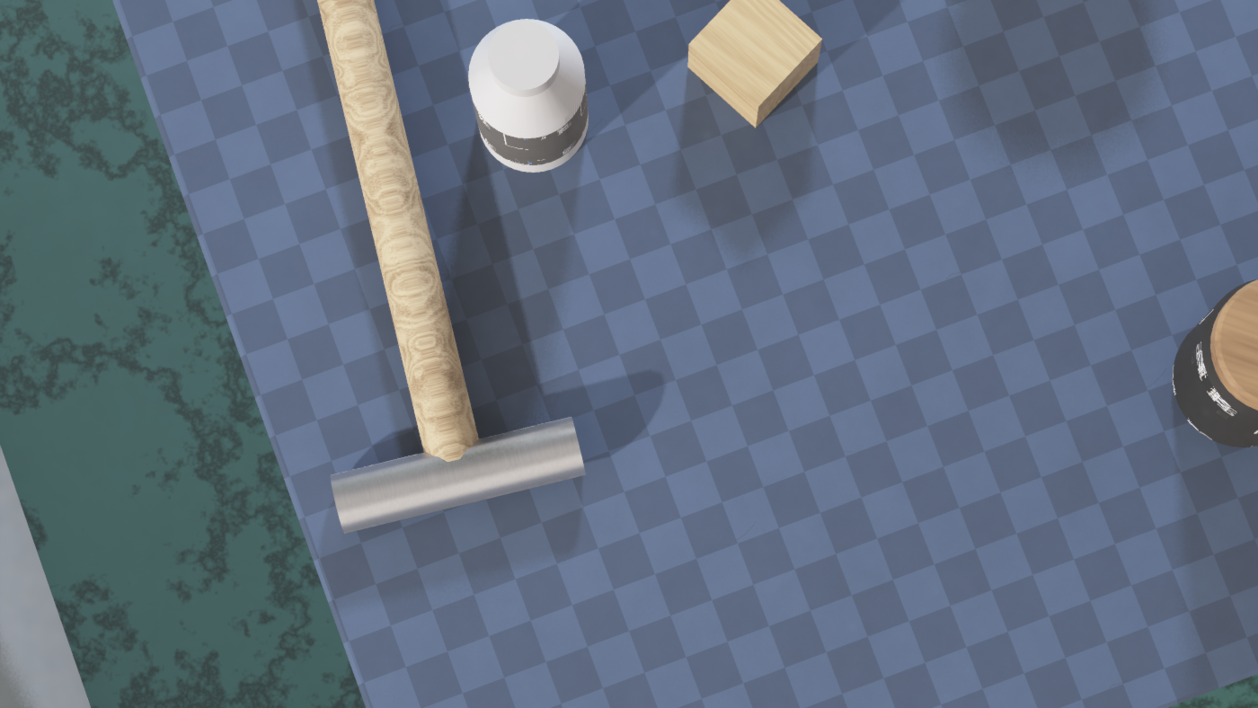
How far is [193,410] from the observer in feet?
7.310

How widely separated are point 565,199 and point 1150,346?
0.892ft

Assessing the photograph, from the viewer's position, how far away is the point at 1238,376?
4.566 feet

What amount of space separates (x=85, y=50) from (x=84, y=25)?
1.8cm

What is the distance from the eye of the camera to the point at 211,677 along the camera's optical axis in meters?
2.200

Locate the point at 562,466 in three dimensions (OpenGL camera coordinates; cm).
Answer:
(-3.0, -5.0, -147.3)

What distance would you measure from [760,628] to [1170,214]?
26.4 centimetres

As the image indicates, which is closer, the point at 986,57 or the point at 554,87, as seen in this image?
the point at 554,87

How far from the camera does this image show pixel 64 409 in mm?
2229

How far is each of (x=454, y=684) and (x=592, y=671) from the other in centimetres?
6.2

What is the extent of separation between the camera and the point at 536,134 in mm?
1443

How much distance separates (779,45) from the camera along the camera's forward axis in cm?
148.3

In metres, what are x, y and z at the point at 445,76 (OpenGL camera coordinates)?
(-0.084, 0.127, -1.525)

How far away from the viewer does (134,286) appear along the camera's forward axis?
88.25 inches

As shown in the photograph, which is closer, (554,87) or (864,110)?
(554,87)

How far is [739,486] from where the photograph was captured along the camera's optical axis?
1494 millimetres
